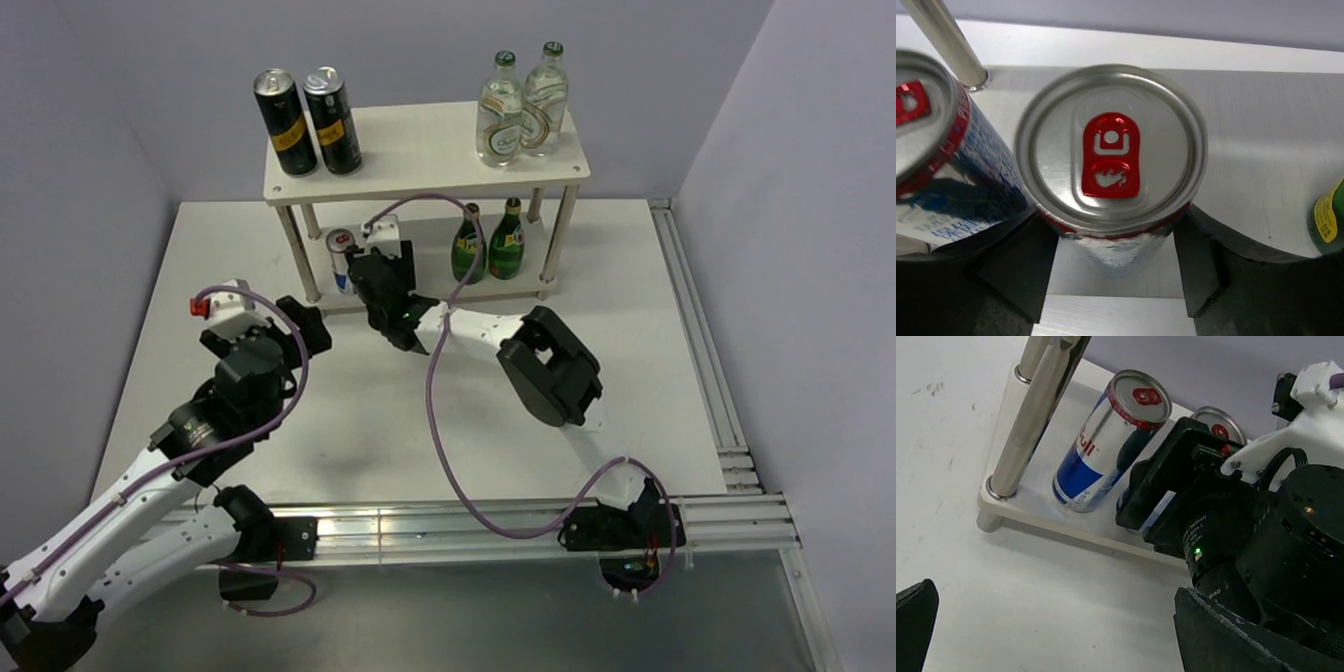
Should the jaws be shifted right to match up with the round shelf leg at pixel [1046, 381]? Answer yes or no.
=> no
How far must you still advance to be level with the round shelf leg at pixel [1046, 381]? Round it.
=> 17 centimeters
